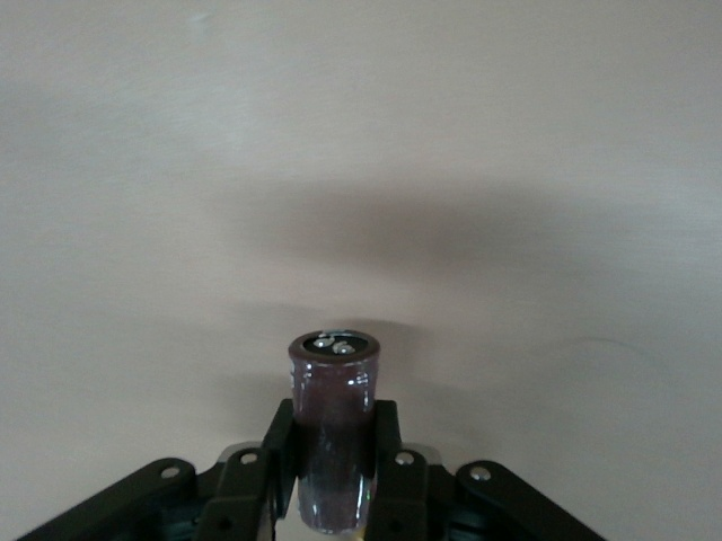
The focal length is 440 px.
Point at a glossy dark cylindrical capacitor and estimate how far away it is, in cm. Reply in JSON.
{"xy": [333, 433], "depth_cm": 13.6}
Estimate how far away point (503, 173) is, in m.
0.164
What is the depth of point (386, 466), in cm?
11.5
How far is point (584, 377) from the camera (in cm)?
17.9
